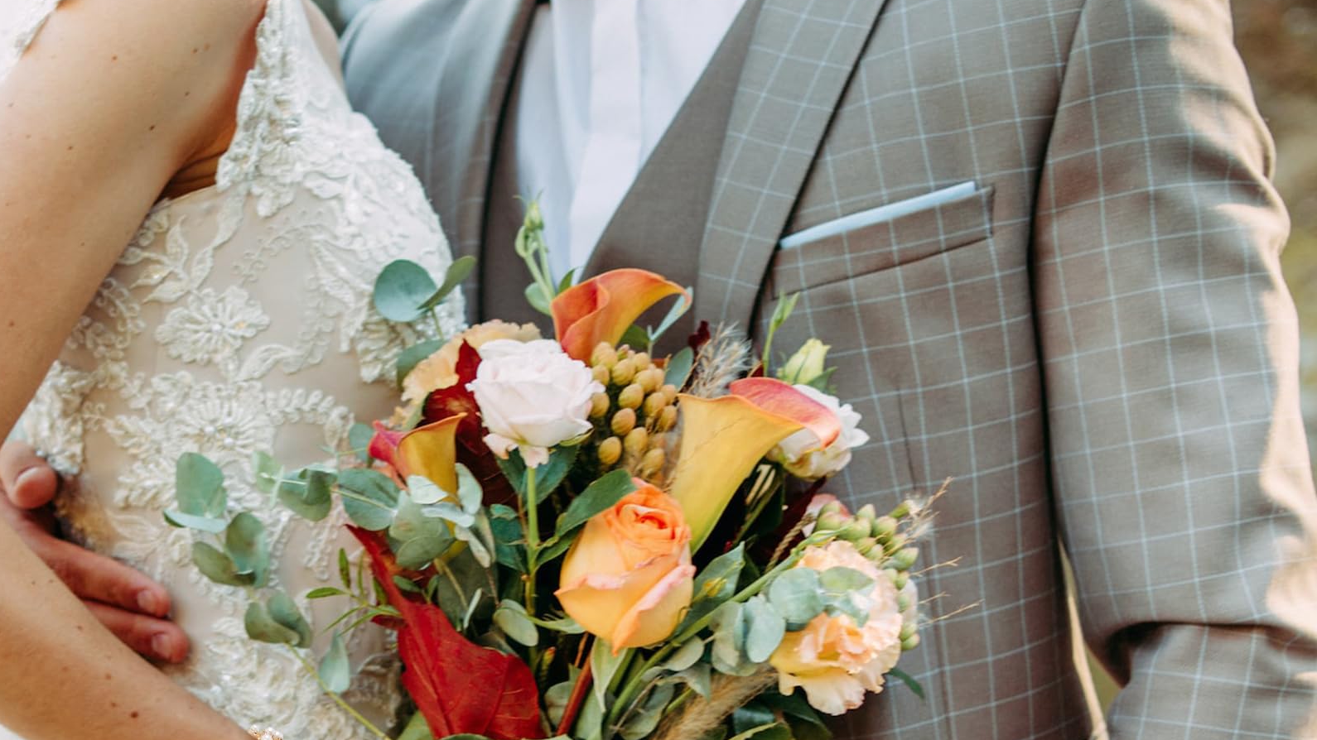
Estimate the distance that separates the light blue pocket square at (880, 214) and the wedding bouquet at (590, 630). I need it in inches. 11.7 inches
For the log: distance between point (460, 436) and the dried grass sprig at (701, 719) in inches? 6.6 inches
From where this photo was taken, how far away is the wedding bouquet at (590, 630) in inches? 38.6 inches
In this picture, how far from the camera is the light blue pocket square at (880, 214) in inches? 44.4 inches
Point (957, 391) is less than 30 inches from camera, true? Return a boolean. False
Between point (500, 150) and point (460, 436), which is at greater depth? Point (500, 150)
